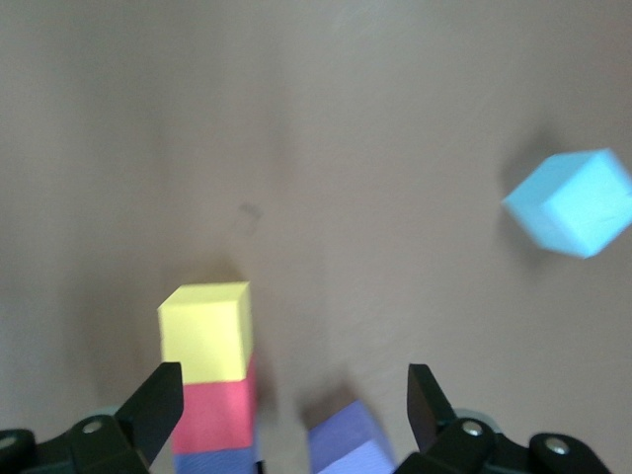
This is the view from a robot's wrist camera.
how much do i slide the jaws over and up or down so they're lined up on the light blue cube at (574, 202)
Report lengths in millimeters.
right 204; up 80
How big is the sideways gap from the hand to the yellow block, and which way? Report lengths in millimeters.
left 73
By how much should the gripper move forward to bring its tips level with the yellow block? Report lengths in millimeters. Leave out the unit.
115
